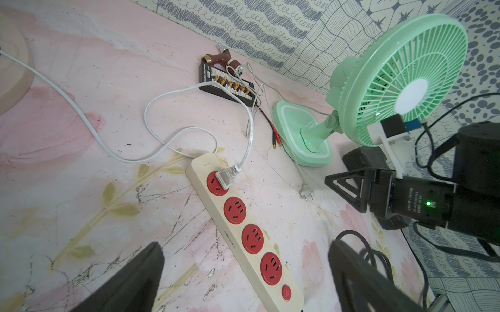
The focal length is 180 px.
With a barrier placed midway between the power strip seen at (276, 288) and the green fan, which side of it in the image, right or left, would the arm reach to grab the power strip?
left
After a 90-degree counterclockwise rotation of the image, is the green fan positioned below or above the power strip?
above
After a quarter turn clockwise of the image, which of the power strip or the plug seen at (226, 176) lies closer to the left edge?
the power strip
